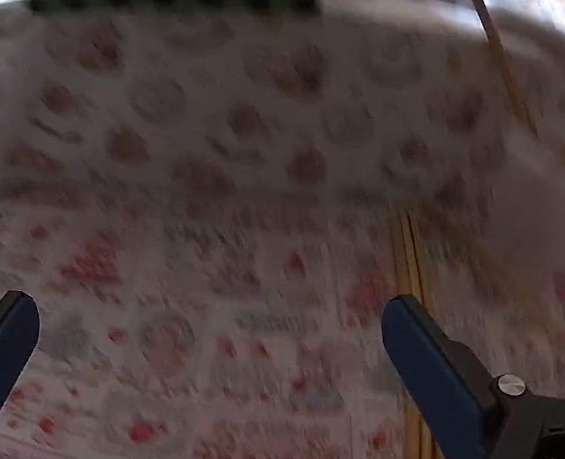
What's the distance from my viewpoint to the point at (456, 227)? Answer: around 31.8 centimeters
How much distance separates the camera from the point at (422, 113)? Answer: around 28.1 centimeters
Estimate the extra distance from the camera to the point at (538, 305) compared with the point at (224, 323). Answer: around 3.6 centimeters
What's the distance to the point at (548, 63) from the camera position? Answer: around 26.0 centimeters
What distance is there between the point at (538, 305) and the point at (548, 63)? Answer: around 18.3 centimeters
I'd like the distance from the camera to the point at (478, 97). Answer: around 27.5 centimeters
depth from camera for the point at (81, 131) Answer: around 25.9 centimeters
